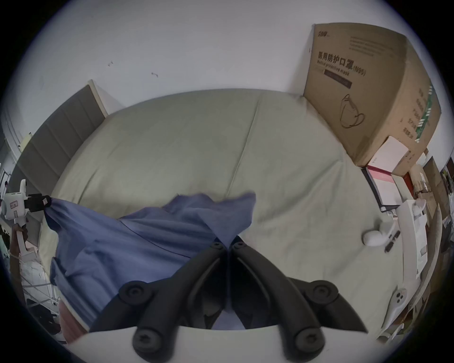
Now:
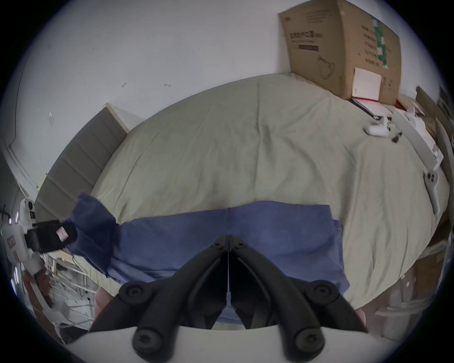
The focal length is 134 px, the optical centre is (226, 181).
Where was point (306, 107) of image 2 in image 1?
[307, 177]
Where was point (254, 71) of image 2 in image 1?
[260, 83]
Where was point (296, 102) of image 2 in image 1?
[296, 162]
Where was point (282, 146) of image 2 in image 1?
hidden
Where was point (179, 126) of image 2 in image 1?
[140, 146]
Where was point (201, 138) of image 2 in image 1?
[151, 188]
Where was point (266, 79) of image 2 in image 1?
[270, 98]
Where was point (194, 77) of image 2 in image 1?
[187, 71]
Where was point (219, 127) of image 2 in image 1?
[177, 178]
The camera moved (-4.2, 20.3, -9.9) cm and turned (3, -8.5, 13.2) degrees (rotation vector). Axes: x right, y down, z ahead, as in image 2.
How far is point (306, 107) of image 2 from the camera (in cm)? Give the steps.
In image 1: (307, 177)
Lens distortion: too large to triangulate
Estimated depth ≈ 35.0 cm
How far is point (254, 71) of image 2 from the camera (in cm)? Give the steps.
In image 1: (260, 83)
Lens distortion: too large to triangulate
Estimated depth ≈ 73.8 cm
